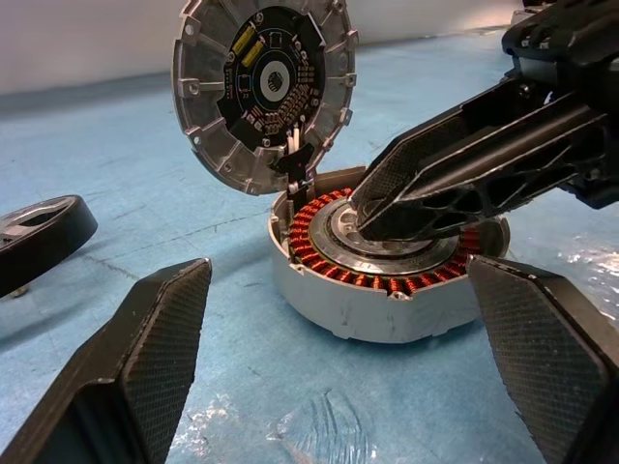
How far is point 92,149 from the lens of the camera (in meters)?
0.328

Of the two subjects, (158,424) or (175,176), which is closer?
(158,424)

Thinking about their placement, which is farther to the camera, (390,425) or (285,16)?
(285,16)

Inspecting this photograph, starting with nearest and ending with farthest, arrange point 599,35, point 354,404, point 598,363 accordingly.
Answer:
point 598,363, point 599,35, point 354,404

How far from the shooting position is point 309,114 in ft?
0.575

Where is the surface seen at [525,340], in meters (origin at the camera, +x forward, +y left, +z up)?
(0.075, -0.044, -0.021)

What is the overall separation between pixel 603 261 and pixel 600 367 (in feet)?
0.548

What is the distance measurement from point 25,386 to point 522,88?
0.204m

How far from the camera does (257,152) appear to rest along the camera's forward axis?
16.0 cm

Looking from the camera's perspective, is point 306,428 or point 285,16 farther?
point 285,16

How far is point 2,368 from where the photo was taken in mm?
138

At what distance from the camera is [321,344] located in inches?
5.63

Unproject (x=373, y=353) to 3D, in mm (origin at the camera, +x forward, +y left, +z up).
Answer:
(139, -24, -44)

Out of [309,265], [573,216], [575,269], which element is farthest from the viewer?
[573,216]

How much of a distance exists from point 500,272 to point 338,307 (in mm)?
58

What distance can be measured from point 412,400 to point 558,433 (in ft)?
0.206

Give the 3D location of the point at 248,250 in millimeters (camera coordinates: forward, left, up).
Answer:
(193, 30, -8)

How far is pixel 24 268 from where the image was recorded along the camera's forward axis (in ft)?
0.454

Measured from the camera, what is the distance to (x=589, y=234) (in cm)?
20.6

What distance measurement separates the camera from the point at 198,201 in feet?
0.777

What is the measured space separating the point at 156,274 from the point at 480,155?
0.310 feet

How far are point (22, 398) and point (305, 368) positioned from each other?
9.7 cm

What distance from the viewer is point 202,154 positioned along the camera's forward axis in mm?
140
